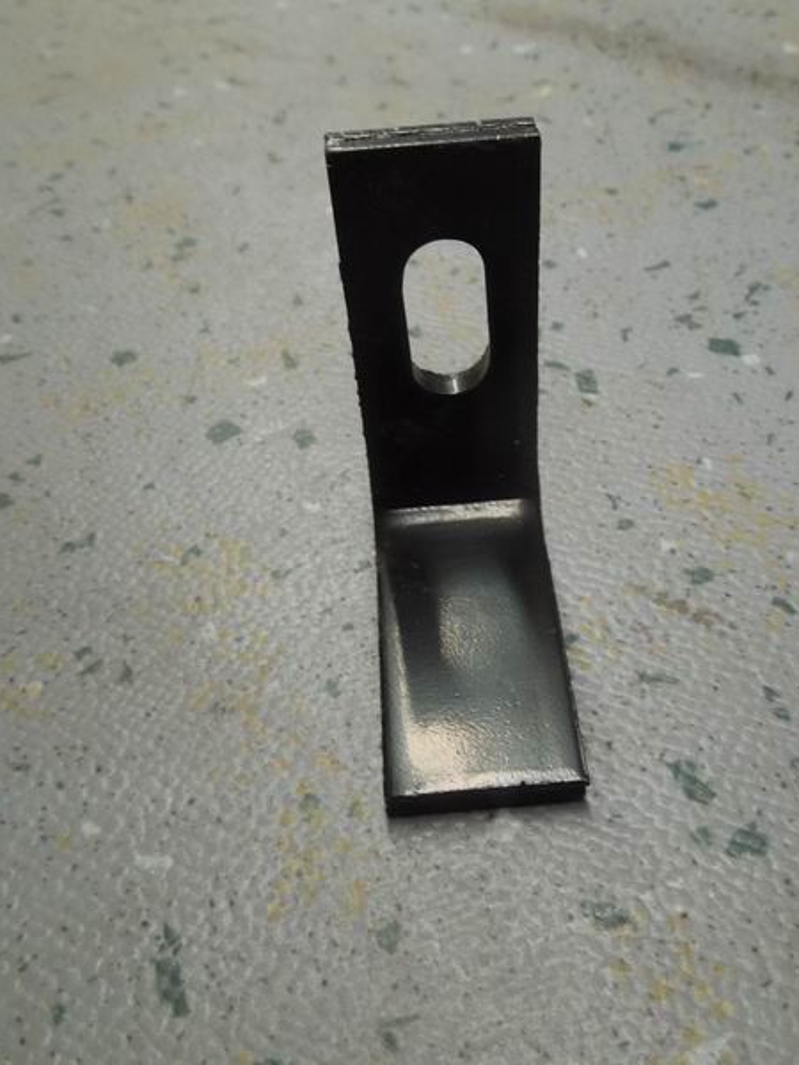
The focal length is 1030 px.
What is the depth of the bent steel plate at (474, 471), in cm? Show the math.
Edges: (430, 124), (496, 805)
Real size ≈ 10.5 cm
Size in pixels = √((496 - 430)² + (805 - 124)²) = 684 px
Distance = focal length · real size / size in pixels = 1030 · 10.5 / 684 = 15.8 cm
